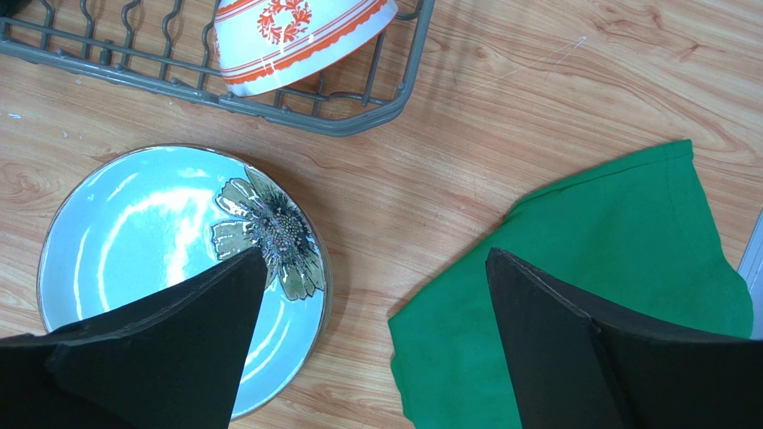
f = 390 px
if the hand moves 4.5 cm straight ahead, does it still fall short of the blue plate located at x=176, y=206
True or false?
true
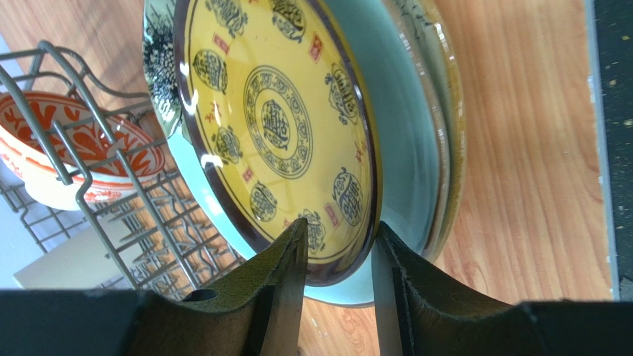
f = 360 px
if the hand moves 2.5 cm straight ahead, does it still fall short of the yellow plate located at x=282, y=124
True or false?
true
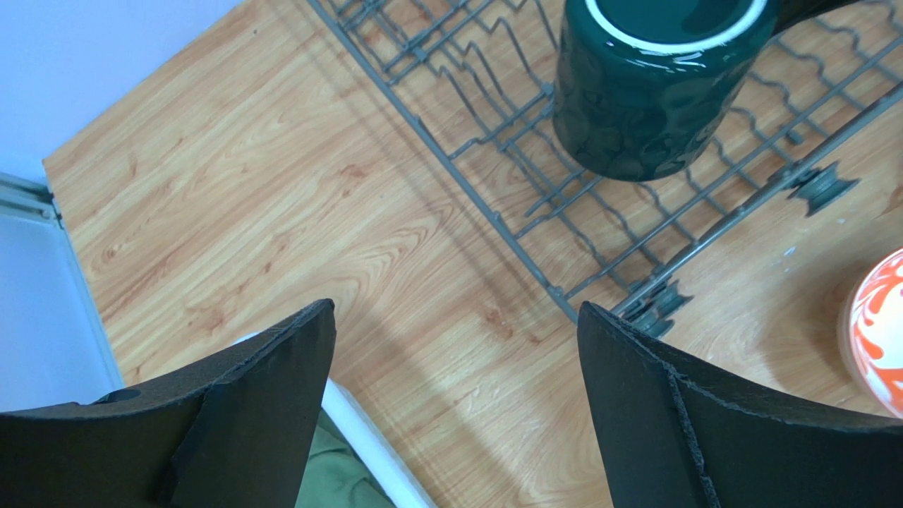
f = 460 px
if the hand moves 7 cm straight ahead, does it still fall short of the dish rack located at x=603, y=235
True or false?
true
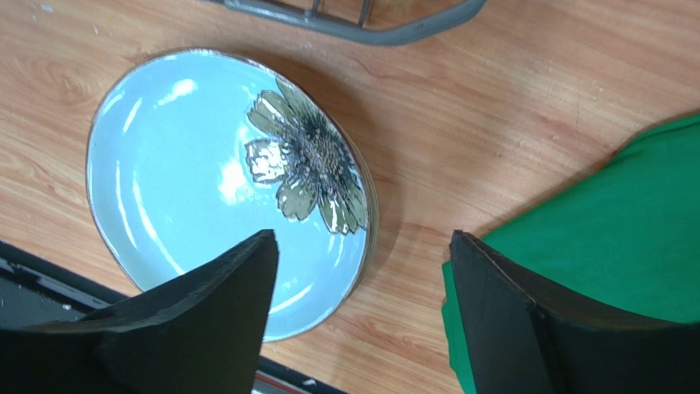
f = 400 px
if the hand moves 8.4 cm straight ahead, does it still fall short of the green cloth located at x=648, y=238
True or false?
false
